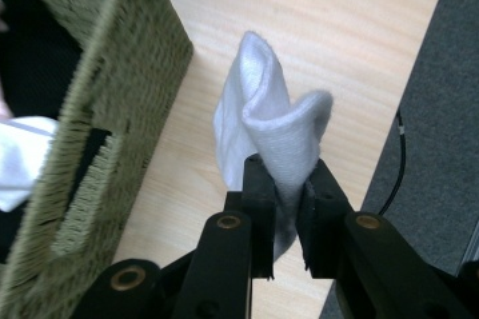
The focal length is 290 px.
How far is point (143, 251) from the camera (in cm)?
25.1
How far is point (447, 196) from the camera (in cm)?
88.8
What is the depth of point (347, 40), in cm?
24.7
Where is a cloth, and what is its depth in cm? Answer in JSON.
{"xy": [11, 142], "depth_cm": 21.8}
